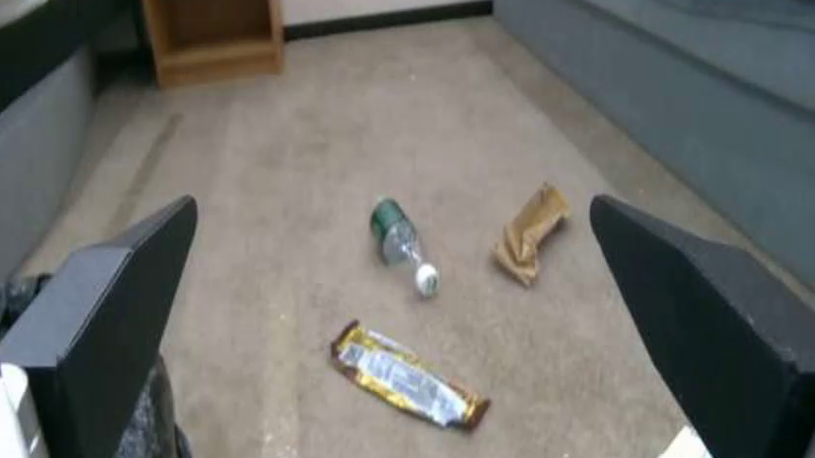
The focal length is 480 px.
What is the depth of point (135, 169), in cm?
112.6
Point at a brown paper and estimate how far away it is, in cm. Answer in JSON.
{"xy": [544, 213], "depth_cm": 76.5}
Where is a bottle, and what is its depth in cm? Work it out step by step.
Pixel: (392, 228)
Opposite edges: (384, 260), (419, 241)
Size in pixels = √((419 − 384)² + (260 − 241)²) = 40 px
Physical size ≈ 6.5 cm
Depth = focal length × physical size / size in pixels = 480 × 6.5 / 40 = 78.0 cm
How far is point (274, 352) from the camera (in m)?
0.653
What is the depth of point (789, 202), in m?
0.647
